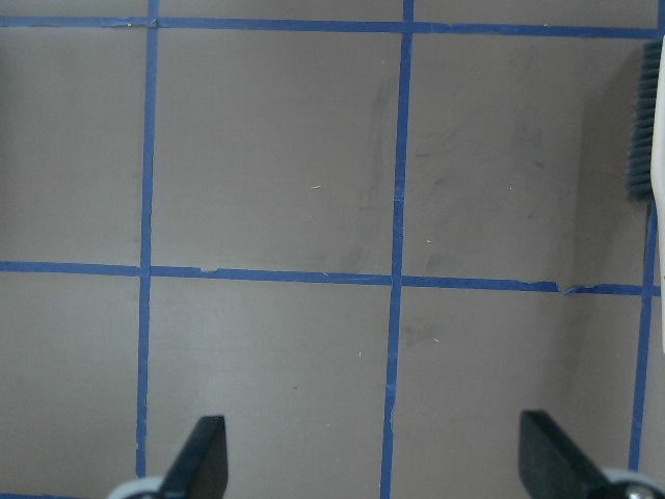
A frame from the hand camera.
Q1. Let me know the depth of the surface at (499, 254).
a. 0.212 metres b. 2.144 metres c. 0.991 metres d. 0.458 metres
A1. d.

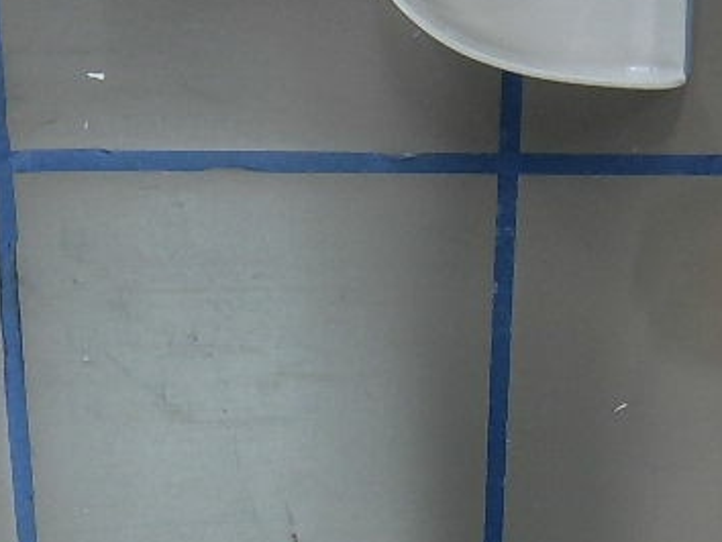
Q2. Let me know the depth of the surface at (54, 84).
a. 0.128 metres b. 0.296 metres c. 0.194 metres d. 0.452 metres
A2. d.

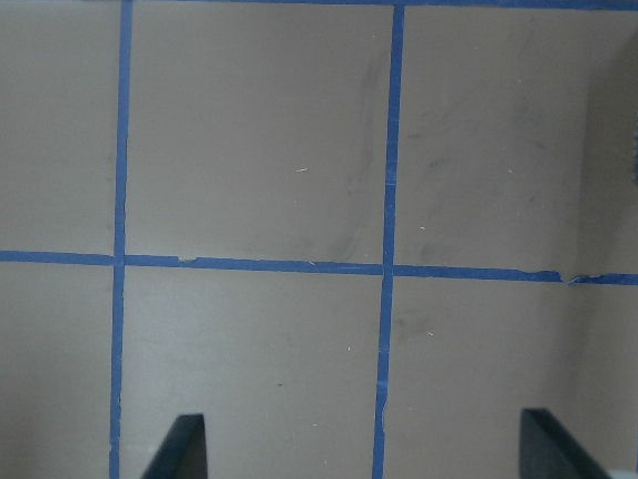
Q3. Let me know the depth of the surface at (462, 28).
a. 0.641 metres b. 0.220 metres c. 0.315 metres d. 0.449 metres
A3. d.

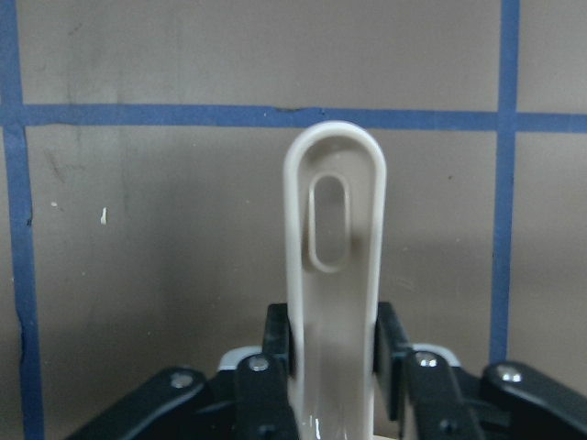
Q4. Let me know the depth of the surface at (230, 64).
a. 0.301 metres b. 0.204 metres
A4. b.

